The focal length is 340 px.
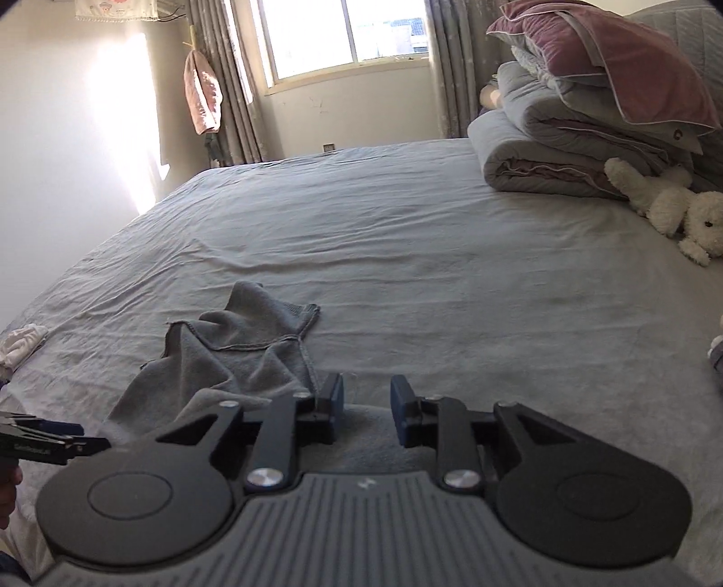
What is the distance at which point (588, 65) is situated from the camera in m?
0.377

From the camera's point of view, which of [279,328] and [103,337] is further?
[103,337]

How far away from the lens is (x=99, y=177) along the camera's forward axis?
144.8 centimetres

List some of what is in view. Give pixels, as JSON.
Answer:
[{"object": "window", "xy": [343, 35]}, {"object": "white plush toy", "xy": [673, 208]}, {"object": "white cloth", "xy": [20, 342]}]

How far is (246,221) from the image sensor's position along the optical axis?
797mm

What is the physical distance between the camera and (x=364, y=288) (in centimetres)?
44.6

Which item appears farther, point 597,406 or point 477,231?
point 477,231

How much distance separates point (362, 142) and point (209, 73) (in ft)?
4.342

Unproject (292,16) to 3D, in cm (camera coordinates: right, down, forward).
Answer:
(-56.3, -220.8, 187.1)

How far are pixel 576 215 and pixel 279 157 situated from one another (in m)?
2.447

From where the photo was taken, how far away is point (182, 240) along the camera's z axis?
0.776 metres

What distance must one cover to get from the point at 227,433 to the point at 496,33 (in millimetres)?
1189

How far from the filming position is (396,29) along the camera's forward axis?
1872 mm

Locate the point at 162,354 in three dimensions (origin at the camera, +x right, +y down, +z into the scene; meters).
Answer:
(-0.267, 0.072, 0.384)

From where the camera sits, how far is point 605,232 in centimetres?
46.6

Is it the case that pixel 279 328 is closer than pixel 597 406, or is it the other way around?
pixel 597 406

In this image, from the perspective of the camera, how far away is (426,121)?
216.2 cm

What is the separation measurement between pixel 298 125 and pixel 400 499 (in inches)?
106.72
